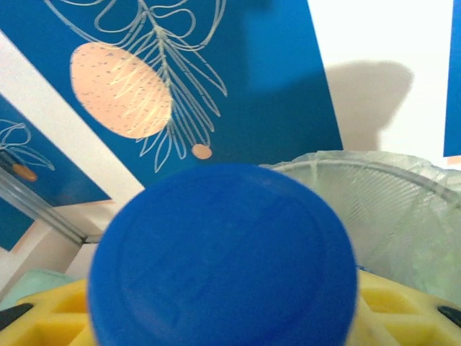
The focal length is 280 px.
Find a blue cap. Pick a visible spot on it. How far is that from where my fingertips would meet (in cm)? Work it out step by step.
Where the fingertips would meet: at (233, 274), depth ≈ 9.4 cm
Blue cap: at (229, 255), depth ≈ 5.8 cm
Ahead = object depth - fingertip depth = 5.8 - 9.4 = -3.6 cm
Right of the fingertips ≈ -0.1 cm
Down from the fingertips ≈ -1.7 cm
Distance = √(ahead² + right² + down²) = √((-3.6)² + (-0.1)² + (-1.7)²) = 4.0 cm
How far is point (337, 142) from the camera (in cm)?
41.2
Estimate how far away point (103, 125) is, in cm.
50.6
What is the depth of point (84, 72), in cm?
42.7
